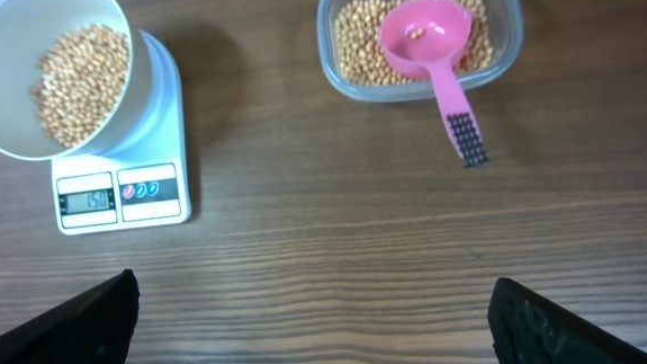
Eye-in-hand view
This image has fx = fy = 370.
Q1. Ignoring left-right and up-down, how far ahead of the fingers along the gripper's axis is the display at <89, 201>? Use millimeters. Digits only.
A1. 259

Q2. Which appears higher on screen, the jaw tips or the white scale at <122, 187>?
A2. The white scale at <122, 187>.

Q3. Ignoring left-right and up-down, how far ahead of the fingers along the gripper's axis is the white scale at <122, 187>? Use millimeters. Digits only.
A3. 260

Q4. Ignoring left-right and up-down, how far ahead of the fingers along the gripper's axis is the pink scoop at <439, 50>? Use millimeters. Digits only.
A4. 256

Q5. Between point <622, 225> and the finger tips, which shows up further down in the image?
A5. The finger tips.

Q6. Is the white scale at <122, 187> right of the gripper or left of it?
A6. left

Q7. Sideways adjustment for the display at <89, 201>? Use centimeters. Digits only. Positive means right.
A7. -24.1

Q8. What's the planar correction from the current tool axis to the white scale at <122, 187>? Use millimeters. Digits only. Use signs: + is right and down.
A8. -203, 112

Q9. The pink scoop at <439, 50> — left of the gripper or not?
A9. No.

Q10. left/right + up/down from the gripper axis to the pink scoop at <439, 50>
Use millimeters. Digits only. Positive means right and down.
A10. 106, -27

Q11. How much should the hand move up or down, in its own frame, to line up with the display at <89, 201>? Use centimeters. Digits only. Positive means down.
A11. 12.8

